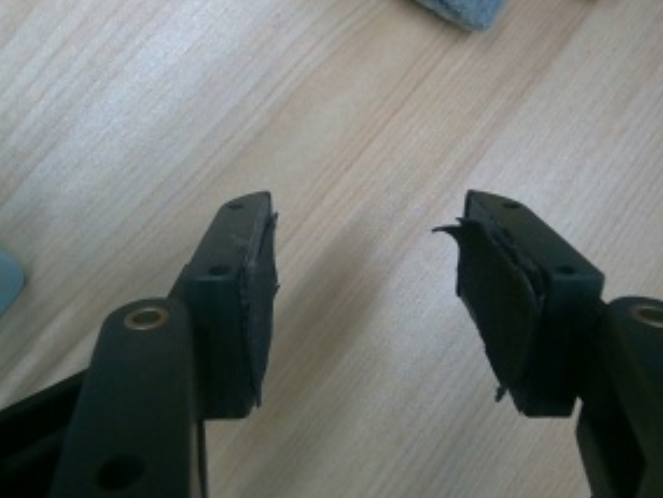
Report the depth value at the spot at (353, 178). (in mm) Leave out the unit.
141

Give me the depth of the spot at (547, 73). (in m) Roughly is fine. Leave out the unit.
0.15

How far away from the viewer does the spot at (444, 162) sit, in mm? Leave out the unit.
144

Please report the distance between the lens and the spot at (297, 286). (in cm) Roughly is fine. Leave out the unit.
14

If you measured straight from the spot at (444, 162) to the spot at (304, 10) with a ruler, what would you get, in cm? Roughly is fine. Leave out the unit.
6

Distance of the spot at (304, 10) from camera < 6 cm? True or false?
False

